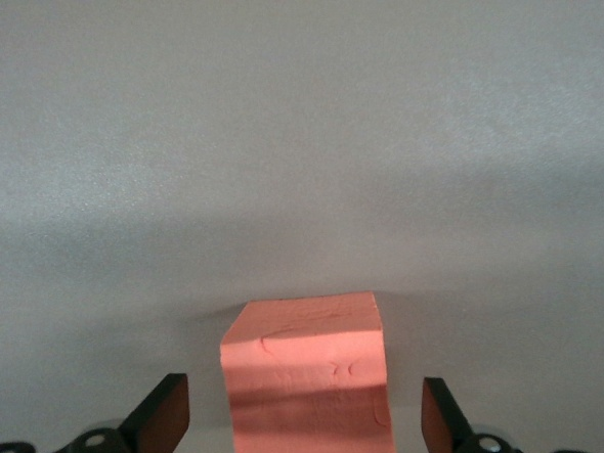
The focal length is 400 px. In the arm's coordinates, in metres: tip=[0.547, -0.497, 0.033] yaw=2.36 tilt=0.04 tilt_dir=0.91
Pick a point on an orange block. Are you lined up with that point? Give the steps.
Orange block: pixel (308, 400)
Where the gripper would land: (305, 399)
Offset right in the picture ~ 0.003 m
Offset up in the picture ~ 0.011 m
Picture right, in the arm's axes = (cos(yaw), sin(yaw)) = (cos(2.36), sin(2.36)) = (-0.710, 0.704)
Picture up, in the arm's axes = (-sin(yaw), cos(yaw)) = (-0.704, -0.710)
Move = offset right * picture right + offset up * picture up = 0.003 * (-0.710, 0.704) + 0.011 * (-0.704, -0.710) = (-0.010, -0.006) m
Target = tip + move = (0.547, -0.497) + (-0.010, -0.006) = (0.537, -0.503) m
Length of the move = sqrt((-0.010)**2 + (-0.006)**2) = 0.012 m
Lined up (within 0.02 m)? 0.012 < 0.02, so yes
